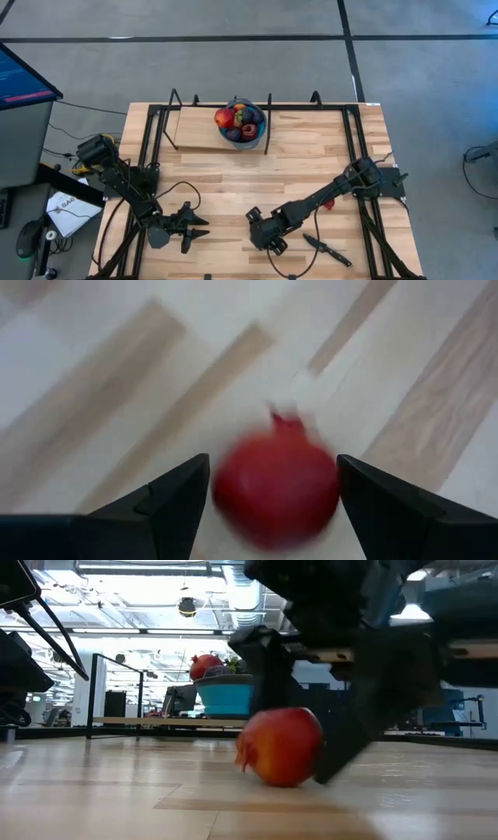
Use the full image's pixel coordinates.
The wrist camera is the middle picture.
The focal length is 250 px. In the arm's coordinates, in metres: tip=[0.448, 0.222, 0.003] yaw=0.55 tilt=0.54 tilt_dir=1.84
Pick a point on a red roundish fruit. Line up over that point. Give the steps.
Red roundish fruit: at (277, 490)
Spot straight below the gripper: (274, 464)
Error right in the picture ≈ -0.007 m
Error up in the picture ≈ -0.007 m
Picture right, in the arm's axes = (cos(yaw), sin(yaw)) = (cos(0.55), sin(0.55)) = (0.853, 0.523)
Picture up, in the arm's axes = (-sin(yaw), cos(yaw)) = (-0.523, 0.853)
Move = error right · picture right + error up · picture up = -0.007 · (0.853, 0.523) + (-0.007) · (-0.523, 0.853) = (-0.002, -0.010) m
New position = tip + move = (0.448, 0.222) + (-0.002, -0.010) = (0.446, 0.212) m
Length of the move = √((-0.002)² + (-0.010)²) = 0.010 m
Lined up to begin with (within 0.02 m)? 0.010 < 0.02, so yes
